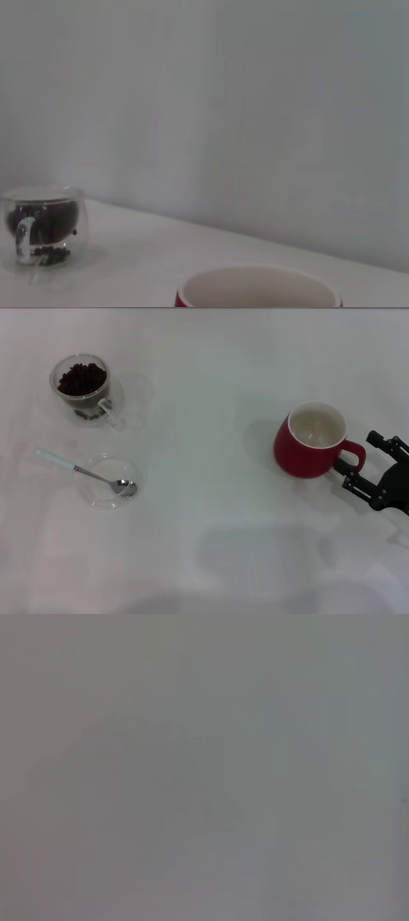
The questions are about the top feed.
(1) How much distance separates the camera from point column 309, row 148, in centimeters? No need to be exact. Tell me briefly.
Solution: From the viewpoint of this photo, point column 309, row 148 is 55 cm away.
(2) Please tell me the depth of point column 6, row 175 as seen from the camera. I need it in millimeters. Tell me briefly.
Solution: Seen from the camera, point column 6, row 175 lies at a depth of 883 mm.
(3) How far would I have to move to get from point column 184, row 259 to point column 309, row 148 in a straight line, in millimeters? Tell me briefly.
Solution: Straight-line distance, point column 184, row 259 to point column 309, row 148: 193 mm.
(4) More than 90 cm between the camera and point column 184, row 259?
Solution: No
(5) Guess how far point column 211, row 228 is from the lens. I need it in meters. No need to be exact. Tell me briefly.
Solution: Point column 211, row 228 is at a depth of 0.63 m.
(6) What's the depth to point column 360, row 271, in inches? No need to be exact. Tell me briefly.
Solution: Point column 360, row 271 sits 20 in from the camera.
